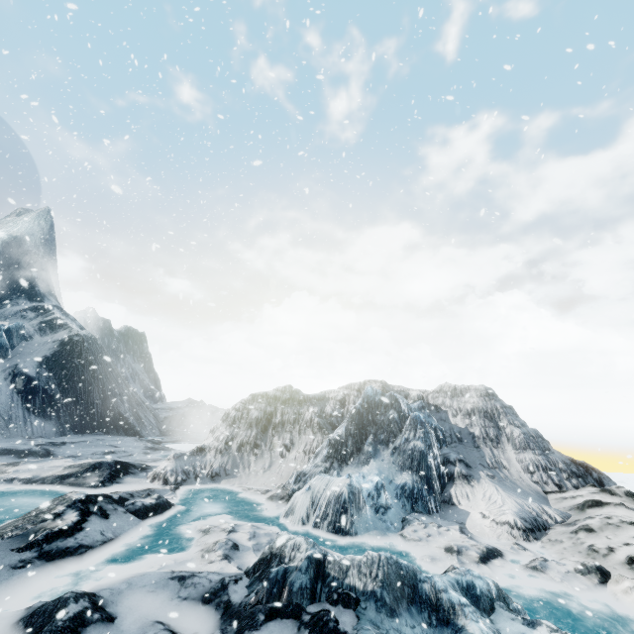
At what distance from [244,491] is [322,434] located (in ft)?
18.8

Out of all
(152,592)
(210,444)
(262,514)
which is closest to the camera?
(152,592)

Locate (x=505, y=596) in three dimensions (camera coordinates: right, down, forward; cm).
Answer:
(397, 589, 667)

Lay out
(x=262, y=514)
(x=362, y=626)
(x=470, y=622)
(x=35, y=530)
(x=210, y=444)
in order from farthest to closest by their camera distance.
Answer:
(x=210, y=444), (x=262, y=514), (x=35, y=530), (x=470, y=622), (x=362, y=626)

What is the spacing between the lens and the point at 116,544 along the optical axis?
887cm

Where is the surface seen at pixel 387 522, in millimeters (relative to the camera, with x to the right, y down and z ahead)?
(2449, 7107, 10961)

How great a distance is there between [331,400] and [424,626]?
16517 mm

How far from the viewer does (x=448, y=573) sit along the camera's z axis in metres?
6.70

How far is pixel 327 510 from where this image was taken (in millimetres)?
10875

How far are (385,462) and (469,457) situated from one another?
4.42m

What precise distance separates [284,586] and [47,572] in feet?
19.1

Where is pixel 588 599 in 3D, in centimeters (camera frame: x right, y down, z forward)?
(637, 662, 742)

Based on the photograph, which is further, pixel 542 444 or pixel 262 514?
pixel 542 444

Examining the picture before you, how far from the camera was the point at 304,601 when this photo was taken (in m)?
5.66

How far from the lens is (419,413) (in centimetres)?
1702

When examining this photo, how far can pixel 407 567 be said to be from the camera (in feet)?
20.3

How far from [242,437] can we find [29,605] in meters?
12.5

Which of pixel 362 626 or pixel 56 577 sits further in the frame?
pixel 56 577

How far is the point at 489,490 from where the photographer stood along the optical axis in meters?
13.2

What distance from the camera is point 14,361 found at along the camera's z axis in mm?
29656

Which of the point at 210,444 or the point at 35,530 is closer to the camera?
the point at 35,530

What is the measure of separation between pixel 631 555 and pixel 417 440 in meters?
7.87

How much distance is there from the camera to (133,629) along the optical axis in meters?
5.52
